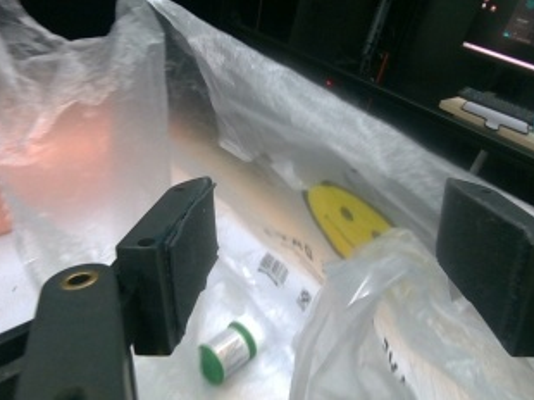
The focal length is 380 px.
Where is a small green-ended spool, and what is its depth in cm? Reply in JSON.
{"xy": [226, 350], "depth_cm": 33.4}
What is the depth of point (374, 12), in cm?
188.3
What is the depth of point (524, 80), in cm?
139.3
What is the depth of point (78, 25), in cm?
118.2
